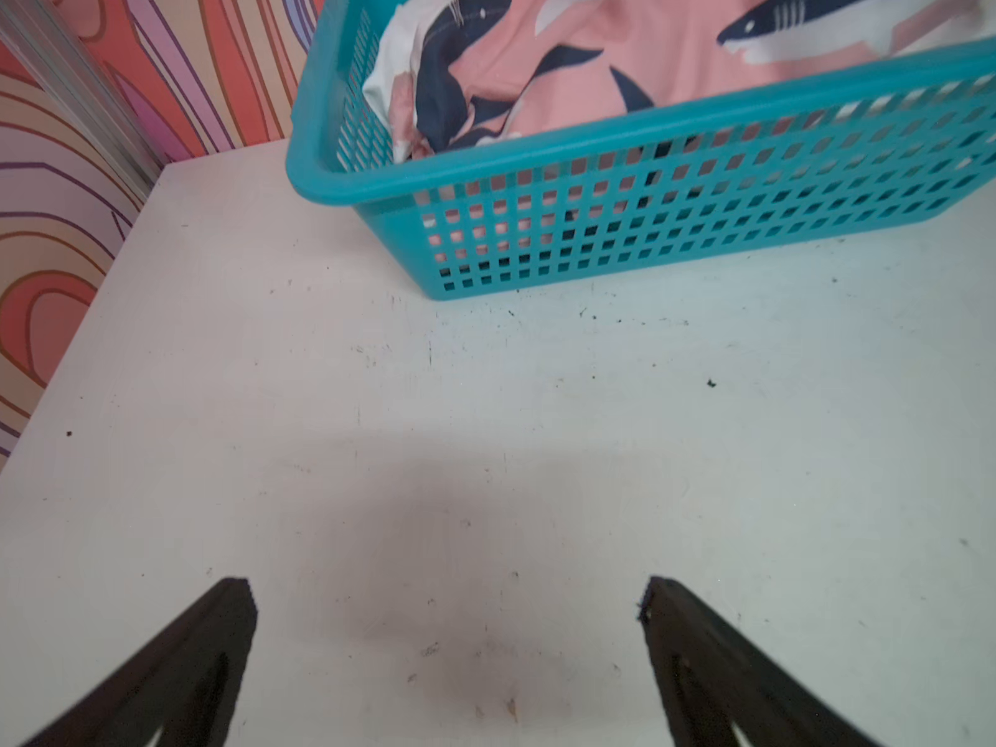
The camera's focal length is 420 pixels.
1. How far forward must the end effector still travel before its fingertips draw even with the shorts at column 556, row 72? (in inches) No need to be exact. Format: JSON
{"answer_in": 6}
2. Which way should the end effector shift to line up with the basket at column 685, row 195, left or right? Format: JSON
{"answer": "right"}
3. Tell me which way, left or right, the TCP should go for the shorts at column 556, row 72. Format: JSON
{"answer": "right"}
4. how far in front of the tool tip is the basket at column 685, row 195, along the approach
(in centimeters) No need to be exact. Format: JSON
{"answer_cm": 14}
